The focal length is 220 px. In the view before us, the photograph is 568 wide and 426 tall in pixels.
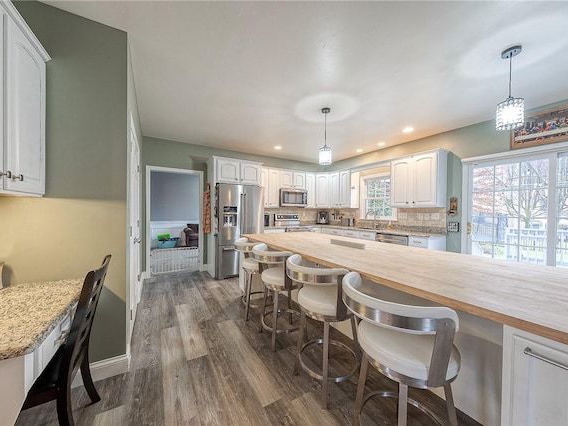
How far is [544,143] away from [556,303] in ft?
10.0

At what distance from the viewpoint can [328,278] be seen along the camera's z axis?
4.66 ft

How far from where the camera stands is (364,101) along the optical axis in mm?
2663

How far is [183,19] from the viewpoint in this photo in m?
1.59

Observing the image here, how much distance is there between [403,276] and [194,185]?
7538 mm

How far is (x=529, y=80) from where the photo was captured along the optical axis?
2175 millimetres

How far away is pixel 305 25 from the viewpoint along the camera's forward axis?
160cm

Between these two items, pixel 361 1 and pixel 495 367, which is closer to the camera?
pixel 495 367

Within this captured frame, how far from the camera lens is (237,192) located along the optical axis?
429 centimetres

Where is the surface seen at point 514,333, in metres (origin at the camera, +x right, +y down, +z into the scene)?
(0.83, 0.43, 0.79)

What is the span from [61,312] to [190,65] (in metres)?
2.10

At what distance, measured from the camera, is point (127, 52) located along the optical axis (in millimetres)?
1752

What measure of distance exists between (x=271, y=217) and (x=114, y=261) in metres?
3.91

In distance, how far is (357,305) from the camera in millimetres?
1022

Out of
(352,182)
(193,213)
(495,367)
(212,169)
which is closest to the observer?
(495,367)

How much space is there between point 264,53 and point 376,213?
4172 millimetres

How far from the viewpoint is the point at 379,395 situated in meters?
1.34

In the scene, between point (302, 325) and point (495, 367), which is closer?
point (495, 367)

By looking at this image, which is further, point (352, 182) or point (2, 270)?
point (352, 182)

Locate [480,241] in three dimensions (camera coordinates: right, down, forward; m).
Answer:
(2.98, 0.43, 3.34)

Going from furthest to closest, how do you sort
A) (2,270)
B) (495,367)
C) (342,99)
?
(342,99), (2,270), (495,367)

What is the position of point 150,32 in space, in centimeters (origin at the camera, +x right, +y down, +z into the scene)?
(-101, -137, 171)

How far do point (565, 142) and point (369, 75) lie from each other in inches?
99.2
